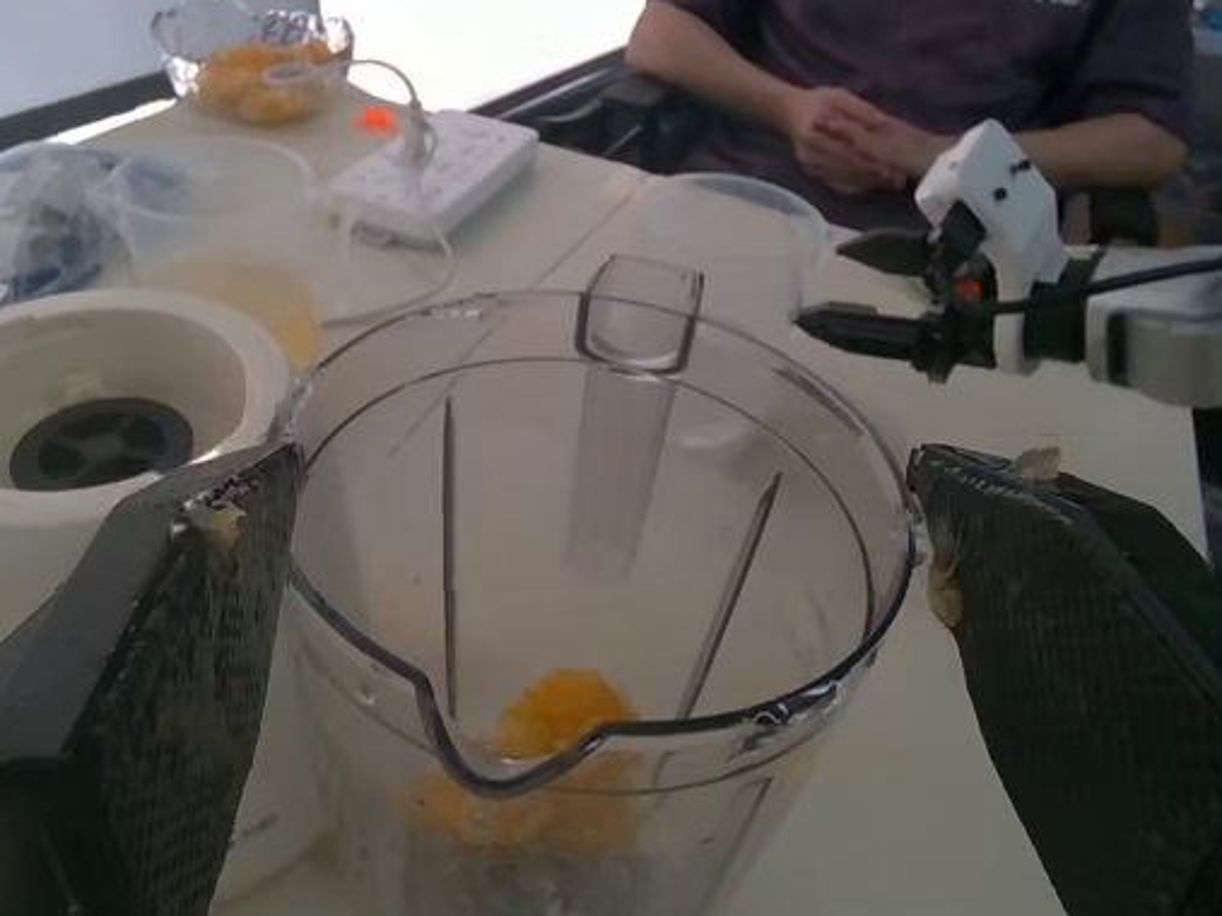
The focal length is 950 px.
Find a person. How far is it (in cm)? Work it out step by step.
Pixel: (907, 13)
Edge pixels: (637, 24), (1191, 24)
Apparent span = 1191 - 637 = 554 px
True span ≈ 57.8 cm
Distance from the camera = focal length * true span / apparent span = 950 * 57.8 / 554 = 99.1 cm
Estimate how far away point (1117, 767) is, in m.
0.068
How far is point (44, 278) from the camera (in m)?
0.538
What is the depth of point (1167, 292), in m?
0.378
